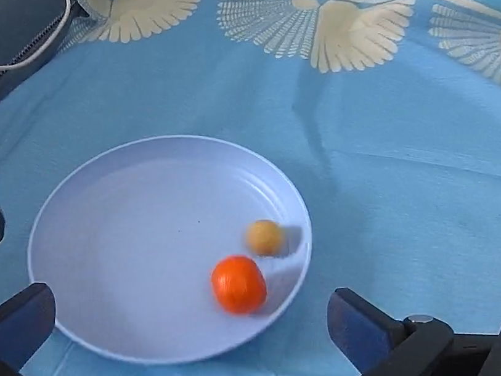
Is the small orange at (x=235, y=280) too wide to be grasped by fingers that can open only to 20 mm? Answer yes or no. Yes.
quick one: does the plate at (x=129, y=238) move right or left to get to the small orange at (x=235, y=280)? Right.
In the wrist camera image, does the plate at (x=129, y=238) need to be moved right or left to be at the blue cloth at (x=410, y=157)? Right.
